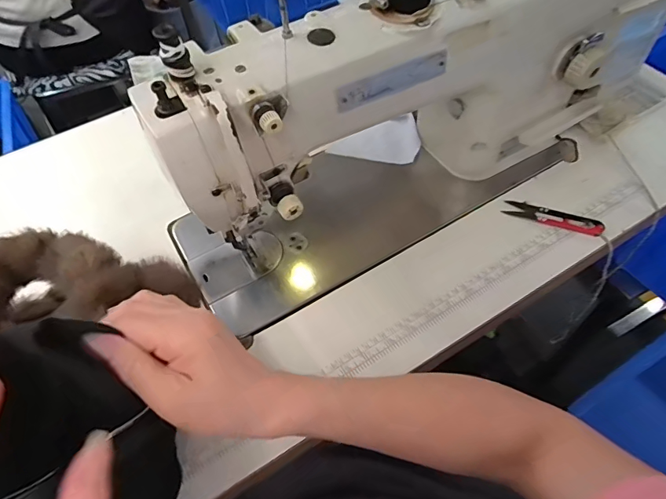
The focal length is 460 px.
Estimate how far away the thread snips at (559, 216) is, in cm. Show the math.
Endpoints: (505, 202), (605, 227)
Real size: about 11.7 cm
Size in pixels = sqrt((605 - 505)^2 + (227 - 202)^2) = 103 px
Distance from the camera = focal length * real size / size in pixels = 460 * 11.7 / 103 = 52.3 cm
